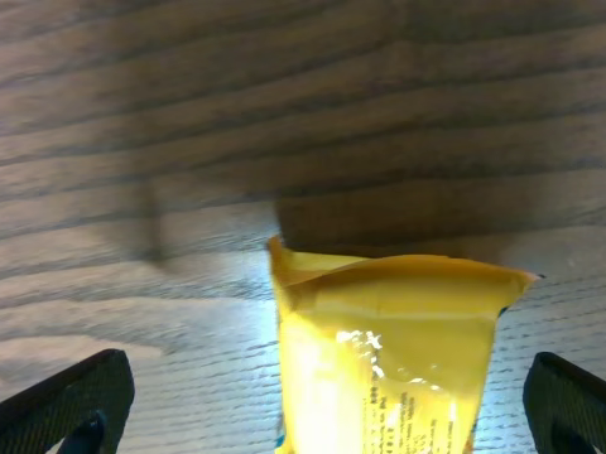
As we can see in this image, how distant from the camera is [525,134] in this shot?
3.84 inches

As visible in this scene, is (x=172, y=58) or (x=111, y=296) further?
(x=111, y=296)

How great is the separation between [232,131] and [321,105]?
0.079ft

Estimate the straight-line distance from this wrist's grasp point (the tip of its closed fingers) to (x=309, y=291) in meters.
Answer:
0.019

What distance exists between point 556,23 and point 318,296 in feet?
0.272

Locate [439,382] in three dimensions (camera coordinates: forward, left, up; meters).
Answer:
(0.092, -0.031, -0.036)

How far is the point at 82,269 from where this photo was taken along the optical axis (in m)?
0.127

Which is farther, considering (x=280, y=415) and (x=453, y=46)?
(x=280, y=415)

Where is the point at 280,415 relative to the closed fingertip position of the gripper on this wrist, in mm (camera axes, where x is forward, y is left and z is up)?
(39, 11, -28)

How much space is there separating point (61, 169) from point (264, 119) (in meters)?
0.060

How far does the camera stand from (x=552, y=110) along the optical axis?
95mm

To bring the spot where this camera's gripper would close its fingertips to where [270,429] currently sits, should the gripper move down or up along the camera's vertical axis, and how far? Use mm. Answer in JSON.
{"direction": "down", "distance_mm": 33}

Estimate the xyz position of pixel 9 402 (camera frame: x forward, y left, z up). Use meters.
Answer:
(0.069, 0.048, -0.029)

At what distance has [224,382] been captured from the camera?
0.133 meters

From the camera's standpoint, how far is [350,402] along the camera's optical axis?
9.9 cm

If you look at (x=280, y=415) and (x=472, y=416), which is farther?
(x=280, y=415)

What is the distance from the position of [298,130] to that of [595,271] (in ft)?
0.288

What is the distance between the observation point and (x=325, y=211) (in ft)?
0.362

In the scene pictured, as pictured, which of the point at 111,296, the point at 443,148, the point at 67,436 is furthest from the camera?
the point at 111,296

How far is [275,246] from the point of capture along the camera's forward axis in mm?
113

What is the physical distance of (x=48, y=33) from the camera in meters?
0.106

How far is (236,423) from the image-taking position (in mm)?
137

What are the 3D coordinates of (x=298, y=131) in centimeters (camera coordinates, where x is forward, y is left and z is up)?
(10.5, 0.1, 2.4)

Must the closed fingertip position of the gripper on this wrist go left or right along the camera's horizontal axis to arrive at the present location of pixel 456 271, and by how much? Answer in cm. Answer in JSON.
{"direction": "right", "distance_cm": 3.0}

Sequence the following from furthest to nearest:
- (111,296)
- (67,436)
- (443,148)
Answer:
(111,296)
(443,148)
(67,436)

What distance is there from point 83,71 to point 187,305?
70 millimetres
